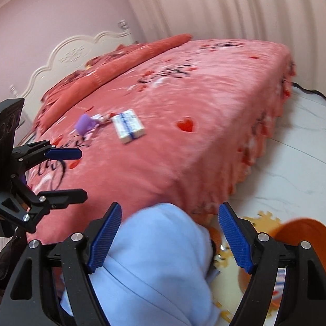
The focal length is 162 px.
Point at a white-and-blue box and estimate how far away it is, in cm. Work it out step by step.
Location: (128, 126)
Opposite edges: (116, 131), (140, 120)
Size in pixels = sqrt((140 - 116)^2 + (131 - 120)^2) = 26 px
Actual size ≈ 6.2 cm
Depth = focal length * actual size / size in pixels = 162 * 6.2 / 26 = 38.6 cm
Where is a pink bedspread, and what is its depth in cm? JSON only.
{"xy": [195, 96], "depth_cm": 41.6}
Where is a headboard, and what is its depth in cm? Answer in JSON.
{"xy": [72, 51], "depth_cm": 146.6}
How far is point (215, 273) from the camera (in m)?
0.462
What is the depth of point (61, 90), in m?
1.080
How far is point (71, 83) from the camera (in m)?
1.111
